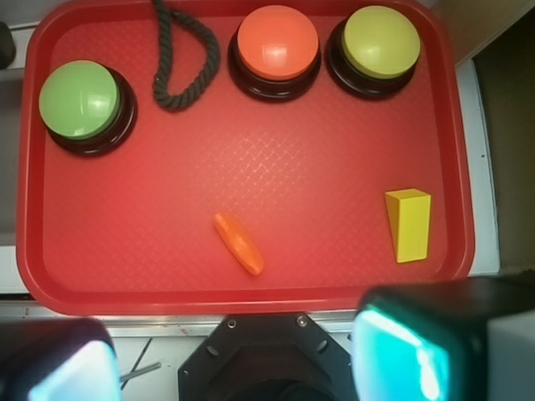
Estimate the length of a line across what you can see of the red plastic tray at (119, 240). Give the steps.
Physical size ≈ 39.9 cm
Edges: (21, 156), (463, 147)
Size in pixels = sqrt((463 - 21)^2 + (156 - 147)^2) = 442 px
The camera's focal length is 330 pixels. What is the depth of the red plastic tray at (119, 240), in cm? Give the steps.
Distance from the camera = focal length * physical size / size in pixels = 330 * 39.9 / 442 = 29.8 cm
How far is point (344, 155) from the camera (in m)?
0.30
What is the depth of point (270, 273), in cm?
28.9
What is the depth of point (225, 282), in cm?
28.7
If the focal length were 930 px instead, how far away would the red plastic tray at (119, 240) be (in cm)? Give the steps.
Distance from the camera = focal length * physical size / size in pixels = 930 * 39.9 / 442 = 84.0 cm
